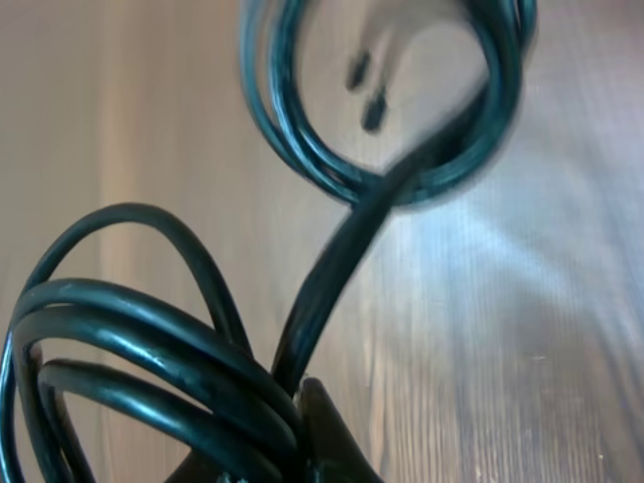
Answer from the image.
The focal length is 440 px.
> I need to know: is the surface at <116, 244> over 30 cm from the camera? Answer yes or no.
Yes.
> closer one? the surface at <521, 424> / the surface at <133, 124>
The surface at <521, 424>.
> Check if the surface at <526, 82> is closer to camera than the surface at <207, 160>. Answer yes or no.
Yes.
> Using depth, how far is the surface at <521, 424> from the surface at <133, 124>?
53.1 cm.
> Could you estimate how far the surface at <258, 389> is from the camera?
7.7 cm.
